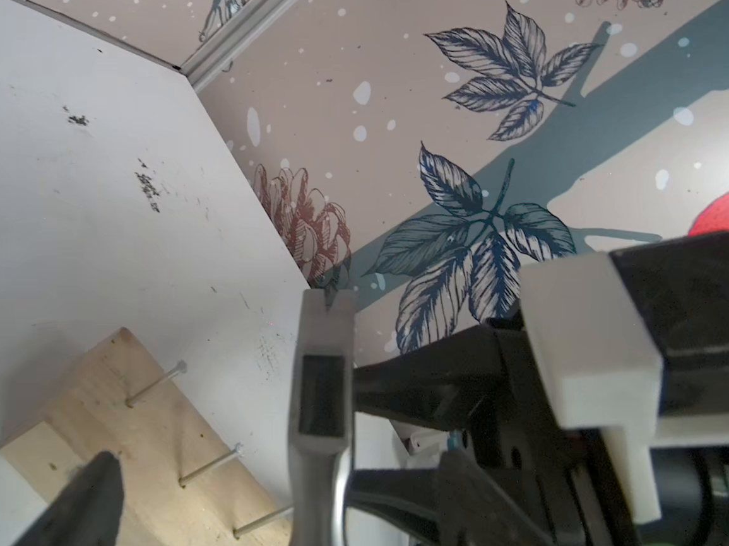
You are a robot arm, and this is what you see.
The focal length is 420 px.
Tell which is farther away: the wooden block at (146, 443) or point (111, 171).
Point (111, 171) is the more distant one.
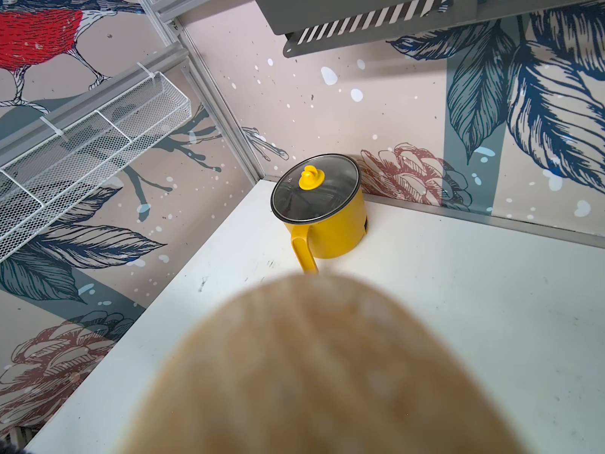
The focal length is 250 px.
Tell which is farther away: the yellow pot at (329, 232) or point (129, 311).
Point (129, 311) is the more distant one.
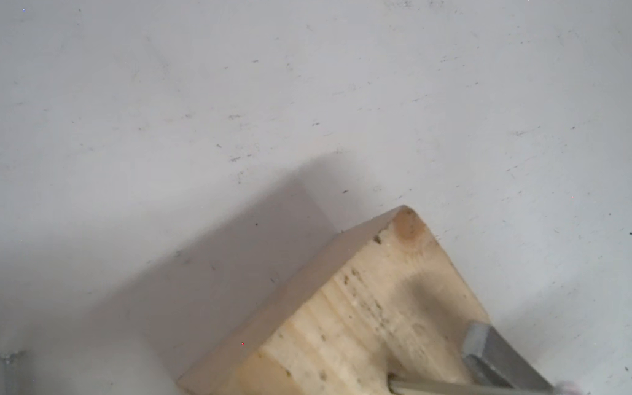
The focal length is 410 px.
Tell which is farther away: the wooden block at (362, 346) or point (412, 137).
Point (412, 137) is the more distant one.
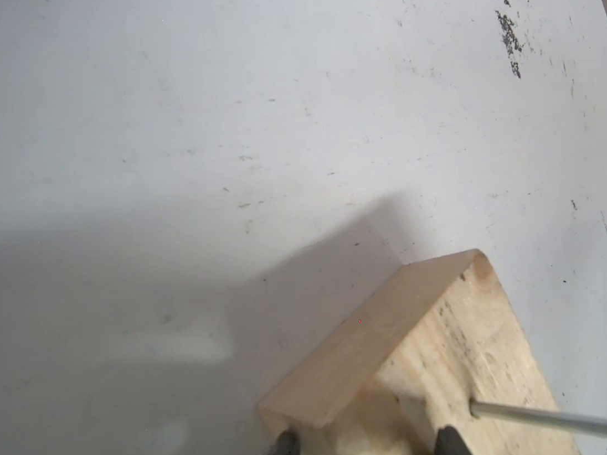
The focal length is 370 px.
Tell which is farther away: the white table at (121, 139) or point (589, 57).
Point (589, 57) is the more distant one.
